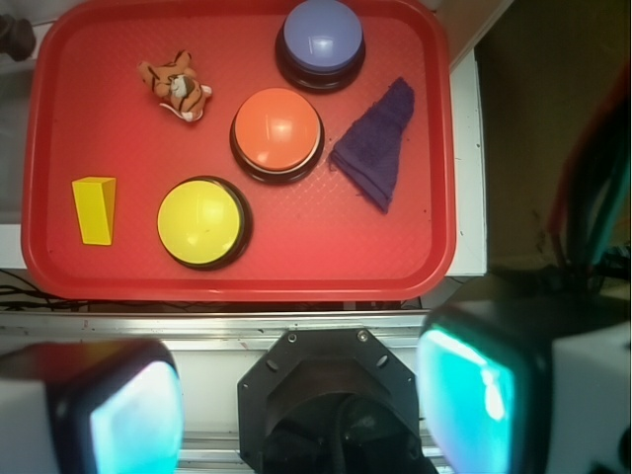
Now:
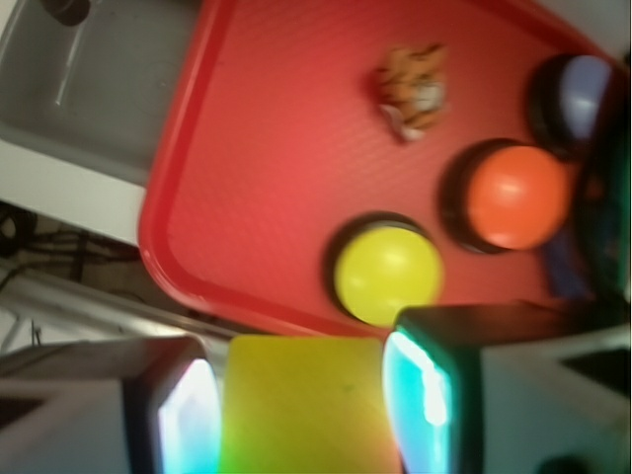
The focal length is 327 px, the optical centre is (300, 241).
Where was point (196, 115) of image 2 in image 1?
[46, 160]
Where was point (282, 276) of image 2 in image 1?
[138, 254]
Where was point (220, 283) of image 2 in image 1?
[95, 277]
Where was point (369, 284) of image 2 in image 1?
[185, 229]
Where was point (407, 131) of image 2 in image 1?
[184, 114]
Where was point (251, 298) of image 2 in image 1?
[120, 280]
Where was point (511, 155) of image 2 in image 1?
[257, 98]
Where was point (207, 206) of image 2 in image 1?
[70, 221]
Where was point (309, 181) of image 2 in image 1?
[135, 176]
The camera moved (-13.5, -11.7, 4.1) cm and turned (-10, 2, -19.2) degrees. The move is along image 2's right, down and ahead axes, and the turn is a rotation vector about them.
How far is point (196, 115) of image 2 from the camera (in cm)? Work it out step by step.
Same point in image 1: (46, 160)
Lens distortion: too large to triangulate
Depth by eye ≈ 22.4 cm
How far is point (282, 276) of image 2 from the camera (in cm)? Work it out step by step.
Same point in image 1: (138, 254)
Lens distortion: small
With the camera's turn undone = (138, 254) rotated by (10, -2, 19.2) degrees = (134, 139)
Disparity in x = 134 - 282 = -148 px
Pixels from centre = 134 - 300 = -166 px
Depth = (focal length · move right - pixels from centre · move ahead) / disparity = (327 · (-13.5) - (-166) · 4.1) / (-148) = (-4414.5 - (-680.6)) / (-148) = -3733.9 / (-148) = 25.2 cm
